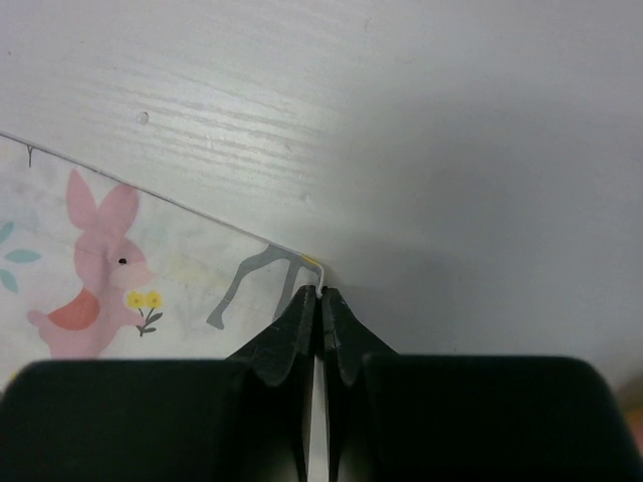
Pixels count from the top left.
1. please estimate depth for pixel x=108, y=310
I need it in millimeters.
154 mm
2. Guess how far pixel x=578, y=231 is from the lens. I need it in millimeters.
141 mm
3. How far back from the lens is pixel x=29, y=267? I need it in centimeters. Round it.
15 cm
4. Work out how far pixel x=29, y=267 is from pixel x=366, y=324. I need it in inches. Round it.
5 in
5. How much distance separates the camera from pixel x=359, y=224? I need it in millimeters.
145 mm
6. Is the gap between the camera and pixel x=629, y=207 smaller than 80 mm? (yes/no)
no
